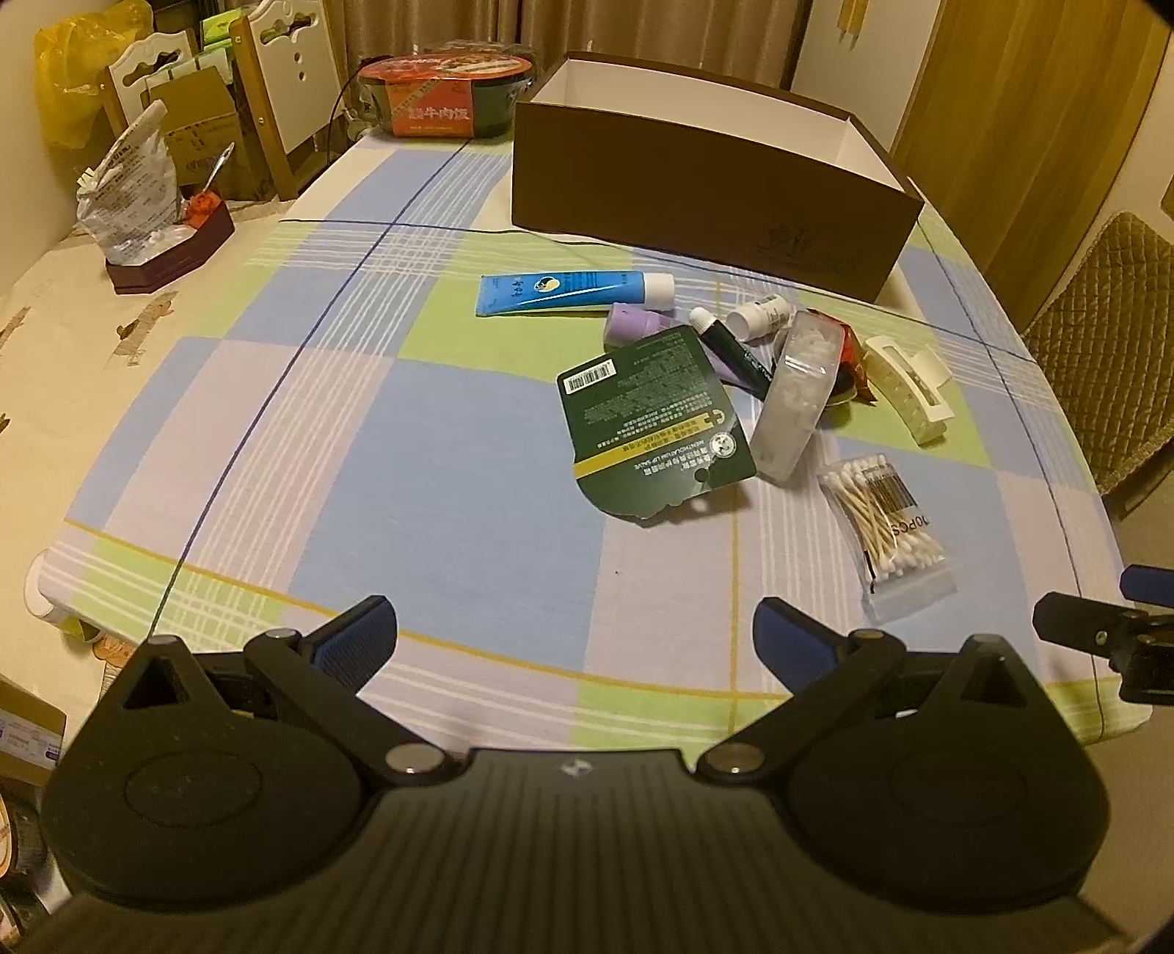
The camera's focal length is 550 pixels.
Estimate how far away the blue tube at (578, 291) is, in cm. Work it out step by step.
Real span: about 13.7 cm
Opposite edges: (478, 296), (673, 288)
Span in the image = sqrt((673 - 478)^2 + (296 - 288)^2) = 195 px
Distance from the camera = focal length * real span / span in the image = 550 * 13.7 / 195 = 38.6 cm
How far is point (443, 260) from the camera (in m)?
0.402
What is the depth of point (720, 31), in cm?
113.9
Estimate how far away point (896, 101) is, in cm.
64.7
